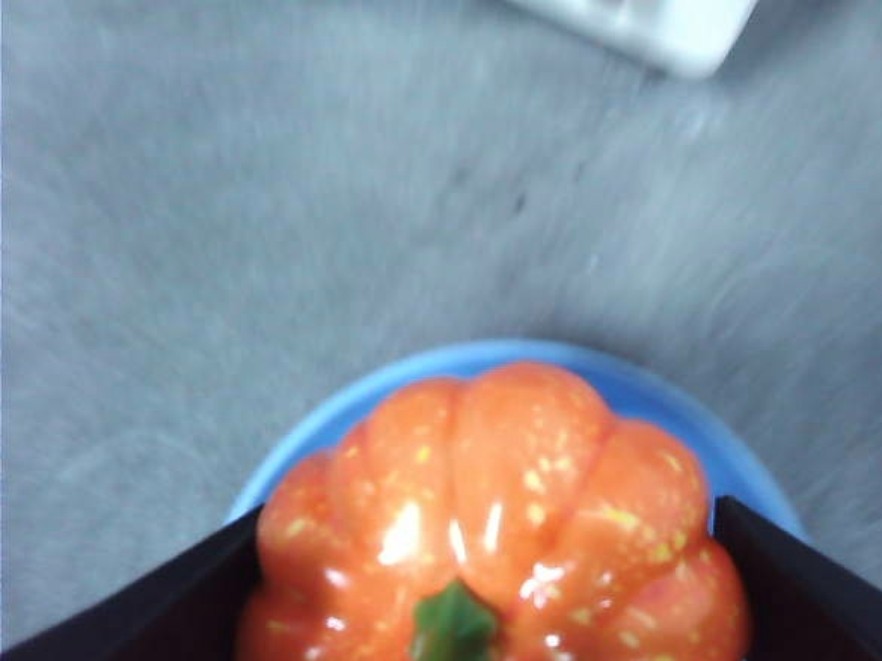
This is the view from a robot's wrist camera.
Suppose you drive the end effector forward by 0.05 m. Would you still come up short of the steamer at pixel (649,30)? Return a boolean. True
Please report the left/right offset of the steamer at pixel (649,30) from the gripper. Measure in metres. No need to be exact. 0.04 to the right
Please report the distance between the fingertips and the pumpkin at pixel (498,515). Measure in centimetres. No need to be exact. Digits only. 4
